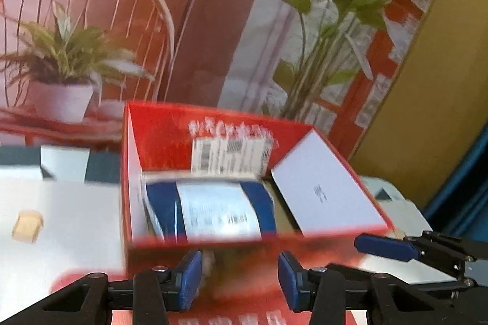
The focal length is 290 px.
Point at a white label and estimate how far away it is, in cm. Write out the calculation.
Pixel: (211, 211)
Edge pixels: (182, 210), (253, 209)
Apparent size = sqrt((253 - 182)**2 + (210 - 209)**2) = 71 px
Physical size ~ 8.6 cm
Distance = focal length * physical size / apparent size = 290 * 8.6 / 71 = 35.1 cm
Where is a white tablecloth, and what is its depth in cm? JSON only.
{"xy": [30, 236], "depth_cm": 27.7}
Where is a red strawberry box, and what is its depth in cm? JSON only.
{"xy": [228, 127], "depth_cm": 40.1}
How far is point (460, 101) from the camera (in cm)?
51.6
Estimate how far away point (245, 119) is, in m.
0.401
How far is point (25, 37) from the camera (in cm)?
35.8
